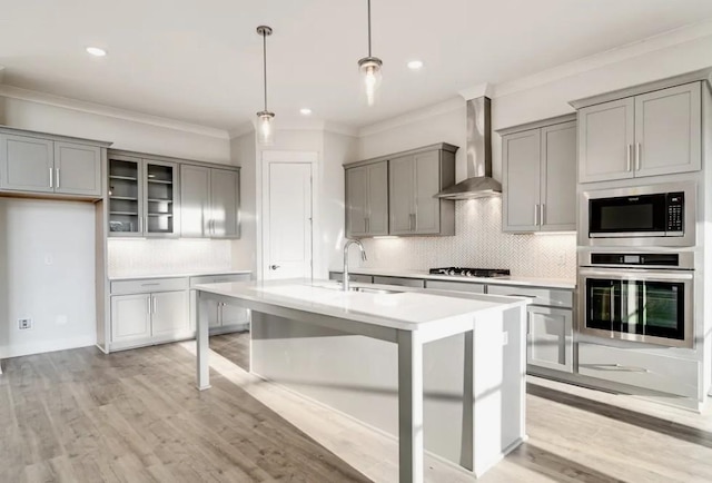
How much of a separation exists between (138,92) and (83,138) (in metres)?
0.79

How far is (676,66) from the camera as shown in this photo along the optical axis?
3.38 meters

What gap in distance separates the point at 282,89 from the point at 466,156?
2212 millimetres

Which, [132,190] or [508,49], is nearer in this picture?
[508,49]

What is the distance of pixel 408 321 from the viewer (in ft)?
5.93

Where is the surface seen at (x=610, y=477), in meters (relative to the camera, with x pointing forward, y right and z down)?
(2.15, 1.31, 1.22)

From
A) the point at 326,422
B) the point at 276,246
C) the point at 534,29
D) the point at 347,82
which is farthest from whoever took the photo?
the point at 276,246

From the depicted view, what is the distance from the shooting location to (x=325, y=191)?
5816mm

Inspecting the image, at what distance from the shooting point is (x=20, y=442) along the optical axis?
8.59 feet

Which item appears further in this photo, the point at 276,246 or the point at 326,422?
the point at 276,246

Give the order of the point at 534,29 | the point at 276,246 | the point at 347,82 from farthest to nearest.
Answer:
the point at 276,246, the point at 347,82, the point at 534,29

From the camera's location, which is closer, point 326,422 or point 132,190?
point 326,422

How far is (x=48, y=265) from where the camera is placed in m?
4.74

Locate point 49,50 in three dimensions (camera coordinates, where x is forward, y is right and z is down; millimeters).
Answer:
(3602, -2645, -1647)

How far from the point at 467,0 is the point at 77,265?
495cm

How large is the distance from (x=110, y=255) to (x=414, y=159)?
395 cm

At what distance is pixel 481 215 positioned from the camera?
4.75 meters

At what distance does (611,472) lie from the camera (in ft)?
7.22

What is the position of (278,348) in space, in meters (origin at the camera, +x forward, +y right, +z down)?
(3.53, -0.65, 0.91)

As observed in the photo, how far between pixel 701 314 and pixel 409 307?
7.49 ft

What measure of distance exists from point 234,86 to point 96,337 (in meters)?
3.41

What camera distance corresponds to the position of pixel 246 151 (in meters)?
5.97

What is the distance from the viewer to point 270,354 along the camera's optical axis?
3.63 metres
